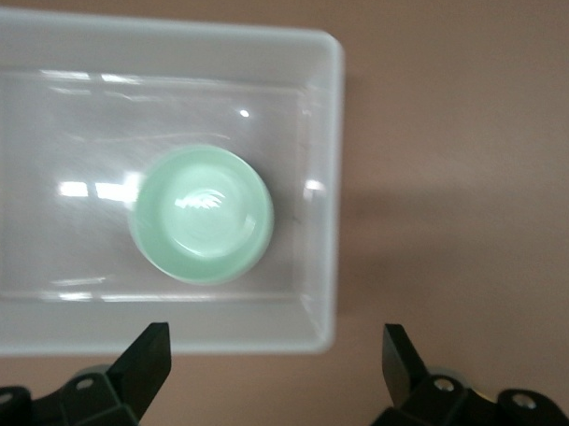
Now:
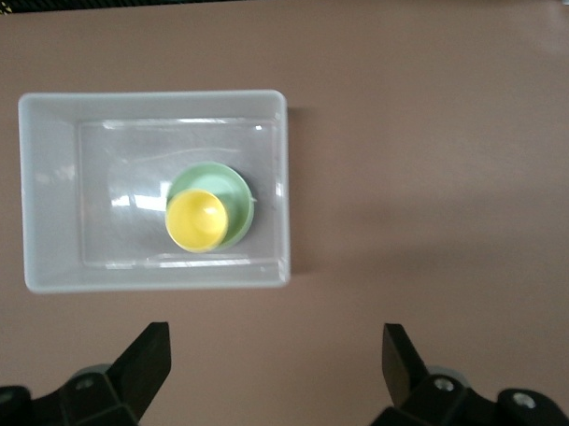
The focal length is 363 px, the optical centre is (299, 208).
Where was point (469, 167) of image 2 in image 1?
[564, 175]
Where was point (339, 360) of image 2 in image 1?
out of view
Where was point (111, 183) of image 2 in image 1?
[46, 169]
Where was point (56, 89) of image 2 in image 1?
out of view
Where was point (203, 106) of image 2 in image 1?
[201, 56]
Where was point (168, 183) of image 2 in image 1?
[138, 174]
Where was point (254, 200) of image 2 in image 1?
[273, 207]
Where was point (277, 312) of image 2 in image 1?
[293, 371]
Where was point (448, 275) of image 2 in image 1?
[530, 321]
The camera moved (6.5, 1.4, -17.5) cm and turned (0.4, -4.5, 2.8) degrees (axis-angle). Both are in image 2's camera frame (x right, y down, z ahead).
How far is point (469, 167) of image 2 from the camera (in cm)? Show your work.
Same point in image 1: (564, 175)
Lens distortion: small
With the camera's turn undone = (564, 175) rotated by (-0.4, 4.5, -2.8) degrees = (608, 161)
Parallax in x = 608 - 469 = 139 px
Pixels from centre = 608 - 299 = 309 px
Depth = (focal length * move right - pixels from centre * move ahead) / parallax = (363 * 6.5 - 309 * (-17.5)) / 139 = (2359.5 - (-5407.5)) / 139 = 7767 / 139 = 55.9 cm
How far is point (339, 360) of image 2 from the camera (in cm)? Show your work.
Same point in image 1: out of view, so can't triangulate
Depth: about 54.9 cm
